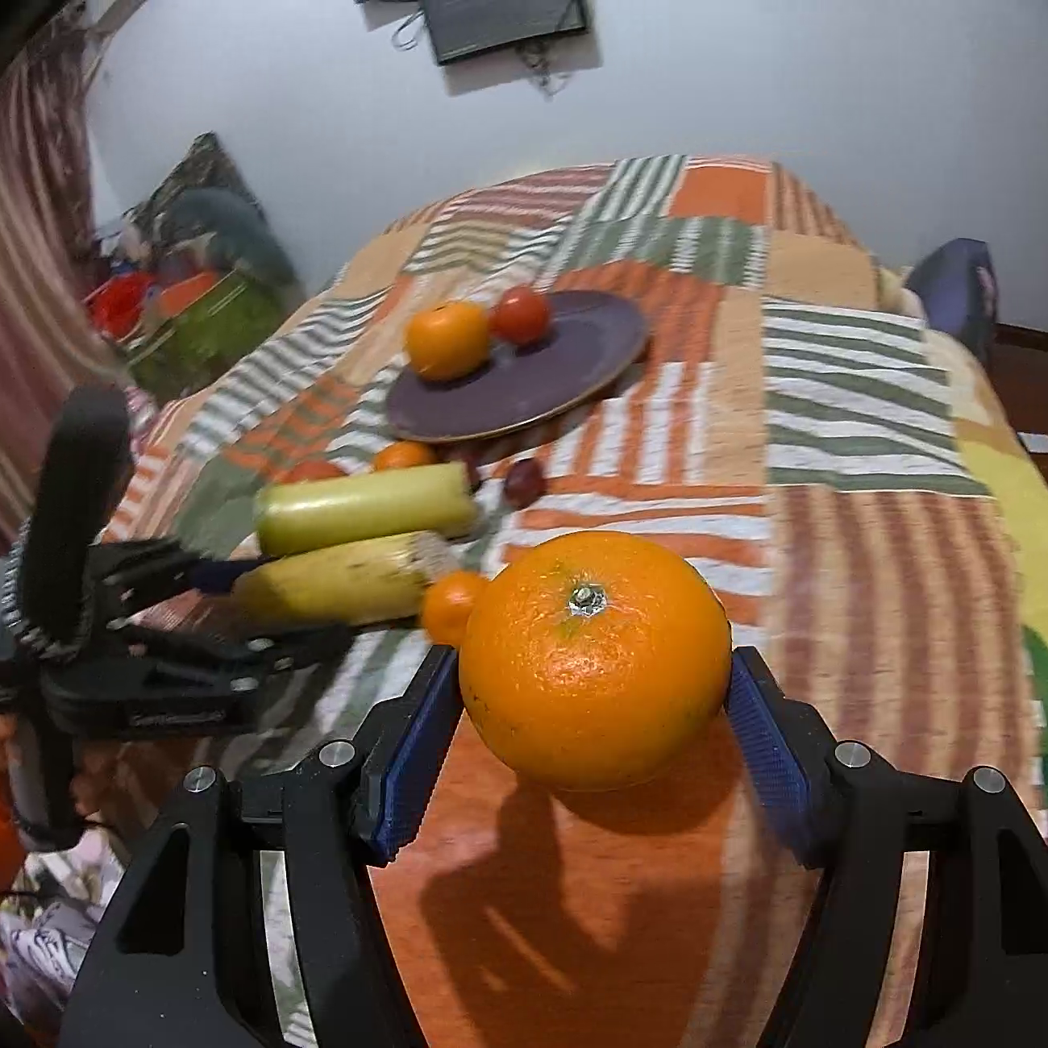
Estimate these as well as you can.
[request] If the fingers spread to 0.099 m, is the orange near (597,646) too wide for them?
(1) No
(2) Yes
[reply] (1)
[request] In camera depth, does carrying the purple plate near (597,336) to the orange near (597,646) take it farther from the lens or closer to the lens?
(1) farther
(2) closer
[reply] (2)
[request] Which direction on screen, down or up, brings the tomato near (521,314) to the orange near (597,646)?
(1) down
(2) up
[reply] (1)
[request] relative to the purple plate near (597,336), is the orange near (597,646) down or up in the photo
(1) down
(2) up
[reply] (1)
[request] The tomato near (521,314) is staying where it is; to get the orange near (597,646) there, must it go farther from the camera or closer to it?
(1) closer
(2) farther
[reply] (2)
